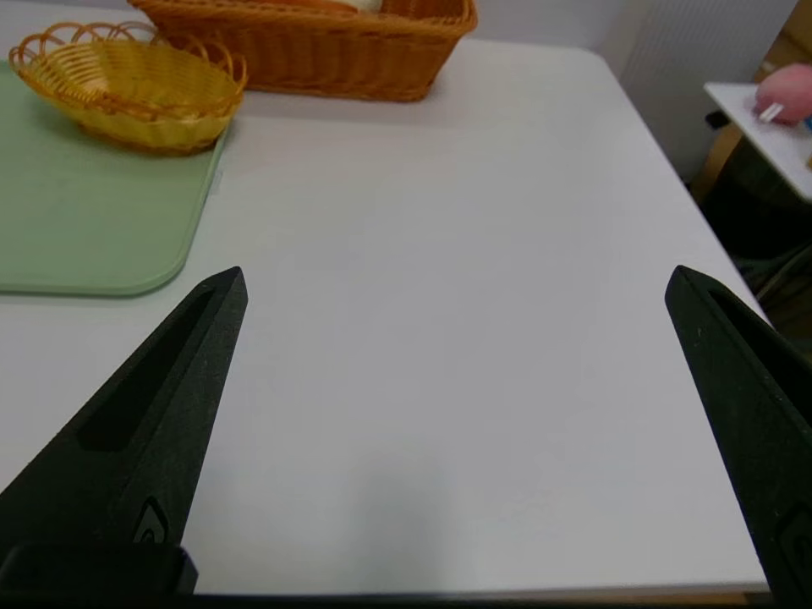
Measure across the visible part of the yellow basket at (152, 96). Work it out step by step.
Physical size: about 17.1 cm
Opposite edges: (9, 51), (235, 112)
Apparent size = sqrt((235 - 9)^2 + (112 - 51)^2) = 234 px
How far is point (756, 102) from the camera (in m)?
1.133
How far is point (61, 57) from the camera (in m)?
0.443
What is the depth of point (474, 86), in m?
0.567
